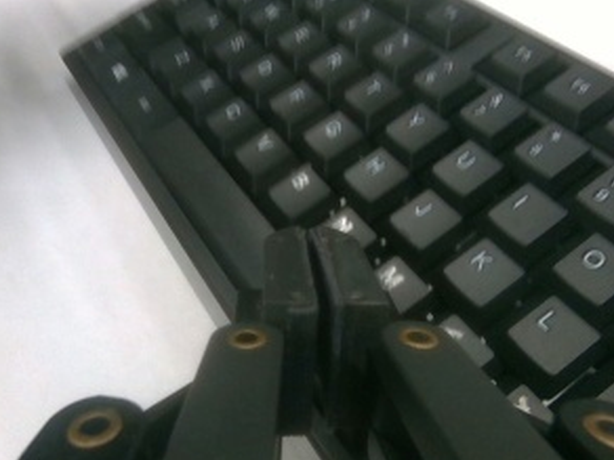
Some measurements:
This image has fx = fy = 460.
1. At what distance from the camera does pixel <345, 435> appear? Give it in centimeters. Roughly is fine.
about 8 centimeters
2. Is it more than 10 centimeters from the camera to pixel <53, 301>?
yes
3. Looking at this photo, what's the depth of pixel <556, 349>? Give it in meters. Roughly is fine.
about 0.10 meters
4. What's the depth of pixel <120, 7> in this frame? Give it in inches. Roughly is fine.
about 9 inches
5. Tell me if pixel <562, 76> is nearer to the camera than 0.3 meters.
yes
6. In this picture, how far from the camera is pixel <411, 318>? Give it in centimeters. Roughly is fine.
about 11 centimeters
